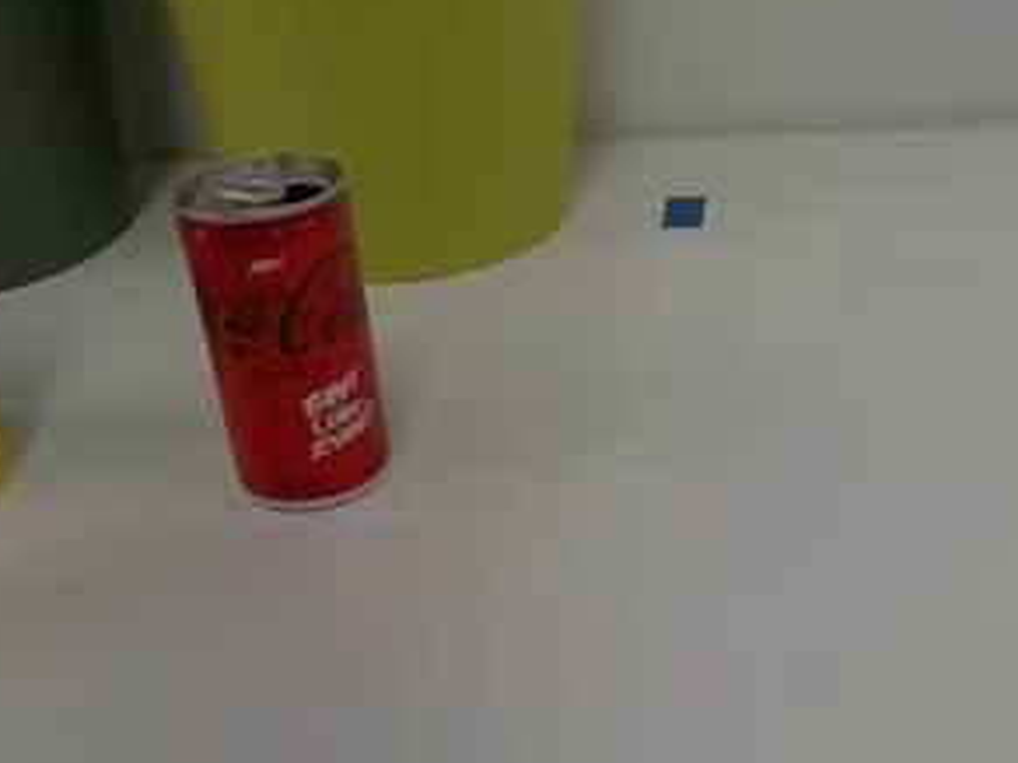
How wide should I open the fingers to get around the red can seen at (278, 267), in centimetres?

4.8 cm

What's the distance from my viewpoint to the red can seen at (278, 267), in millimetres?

403 mm

